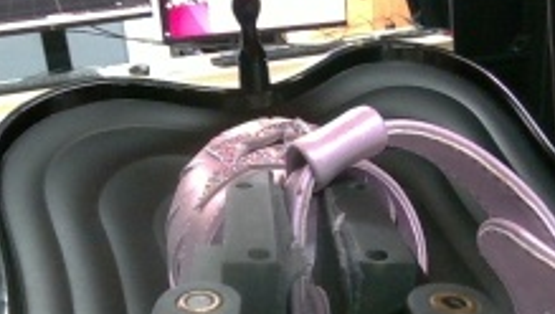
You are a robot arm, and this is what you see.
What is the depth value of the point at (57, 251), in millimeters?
219
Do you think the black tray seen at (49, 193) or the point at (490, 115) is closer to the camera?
black tray seen at (49, 193)
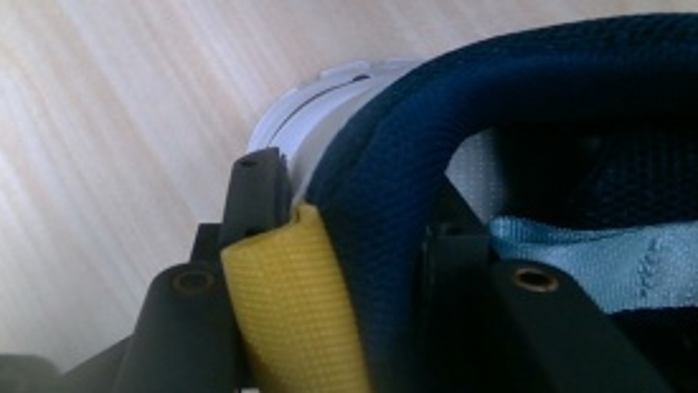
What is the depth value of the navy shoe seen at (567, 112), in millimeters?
91
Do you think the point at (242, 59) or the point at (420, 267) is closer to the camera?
point at (420, 267)
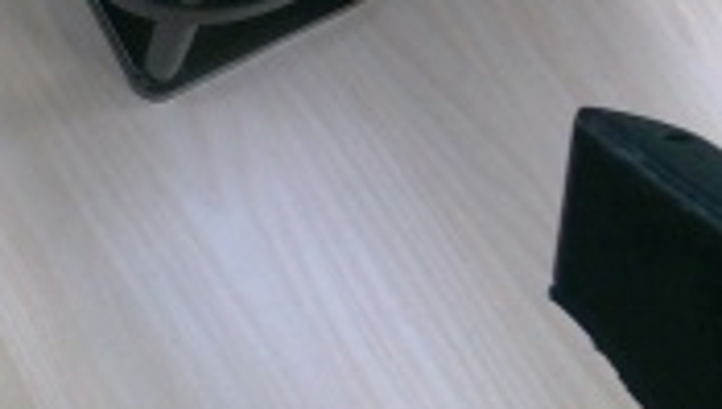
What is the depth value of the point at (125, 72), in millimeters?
374
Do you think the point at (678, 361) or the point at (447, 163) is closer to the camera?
point at (678, 361)
